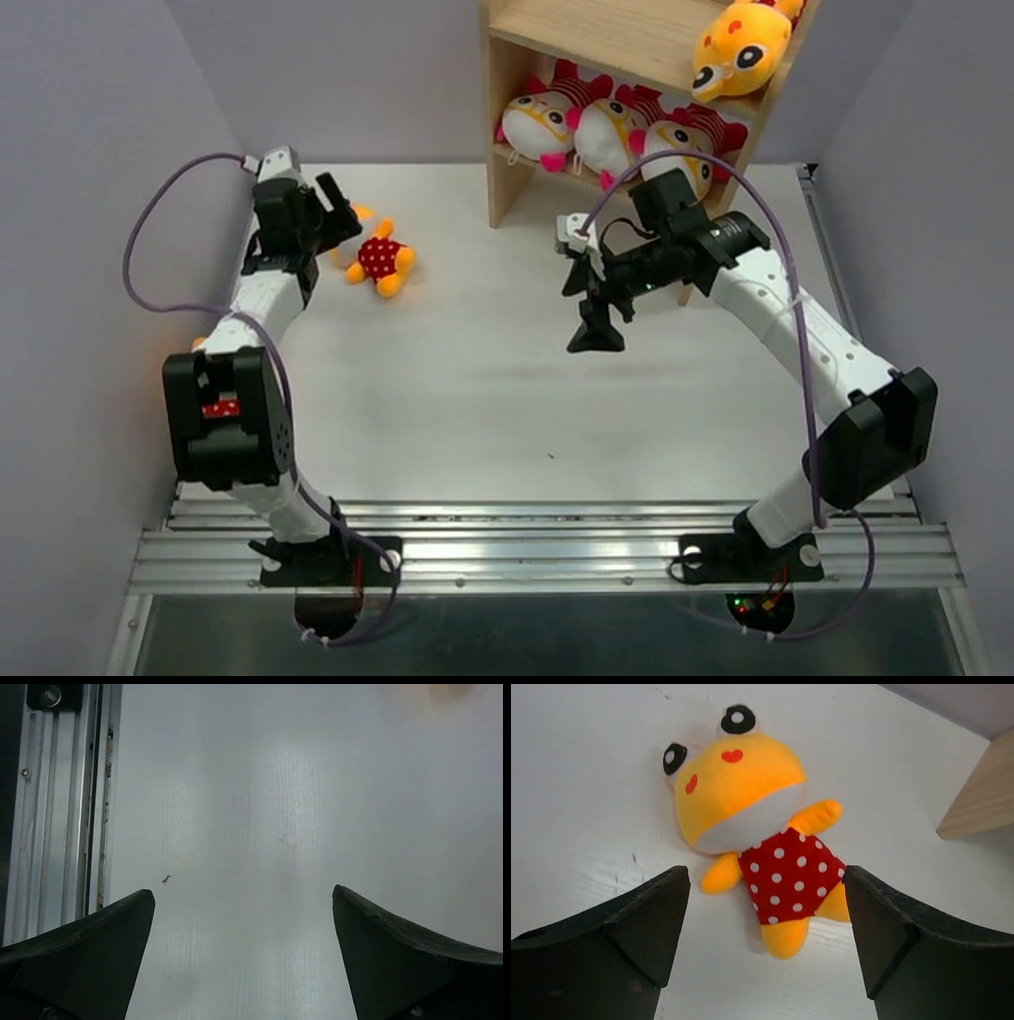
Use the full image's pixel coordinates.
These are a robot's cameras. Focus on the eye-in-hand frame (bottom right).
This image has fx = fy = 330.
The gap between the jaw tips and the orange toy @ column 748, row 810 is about 9.3 cm.
